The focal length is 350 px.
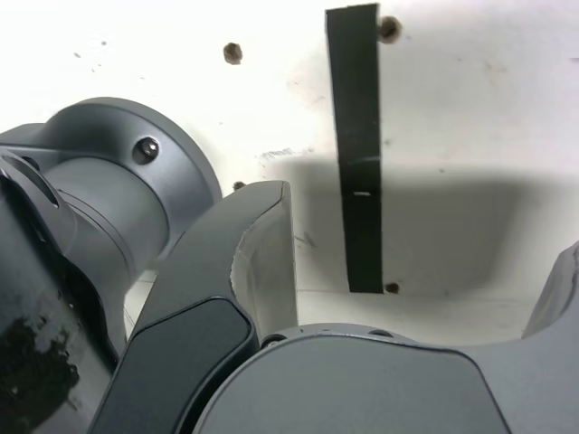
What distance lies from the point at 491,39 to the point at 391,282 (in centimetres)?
12.8

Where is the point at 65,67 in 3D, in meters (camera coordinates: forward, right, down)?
(0.169, -0.107, -0.072)

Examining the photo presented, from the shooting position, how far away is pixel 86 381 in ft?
0.429

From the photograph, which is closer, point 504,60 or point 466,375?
point 466,375

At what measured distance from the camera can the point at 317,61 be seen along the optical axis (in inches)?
5.71

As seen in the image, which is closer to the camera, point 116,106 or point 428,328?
point 116,106

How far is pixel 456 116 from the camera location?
0.146 m

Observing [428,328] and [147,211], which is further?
[428,328]

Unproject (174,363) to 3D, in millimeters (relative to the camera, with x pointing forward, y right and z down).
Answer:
(63, -20, 26)

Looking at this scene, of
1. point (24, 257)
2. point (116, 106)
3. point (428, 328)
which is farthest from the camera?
point (428, 328)

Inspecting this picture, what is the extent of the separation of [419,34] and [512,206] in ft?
0.295

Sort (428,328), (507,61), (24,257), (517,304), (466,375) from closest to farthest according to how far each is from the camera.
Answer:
(466,375), (24,257), (507,61), (517,304), (428,328)

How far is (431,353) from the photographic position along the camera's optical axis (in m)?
0.056

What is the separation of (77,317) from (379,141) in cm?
14.2

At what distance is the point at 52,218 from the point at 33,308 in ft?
0.098

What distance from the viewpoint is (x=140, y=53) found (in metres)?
0.158

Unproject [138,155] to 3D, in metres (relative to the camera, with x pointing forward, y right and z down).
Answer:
(0.167, -0.070, -0.030)

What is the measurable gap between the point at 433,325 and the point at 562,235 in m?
0.086

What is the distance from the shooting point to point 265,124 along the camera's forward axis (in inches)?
6.49

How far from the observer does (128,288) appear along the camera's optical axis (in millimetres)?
157

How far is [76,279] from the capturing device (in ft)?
0.417

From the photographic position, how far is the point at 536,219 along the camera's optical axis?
0.164 meters

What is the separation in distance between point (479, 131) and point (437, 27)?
46mm
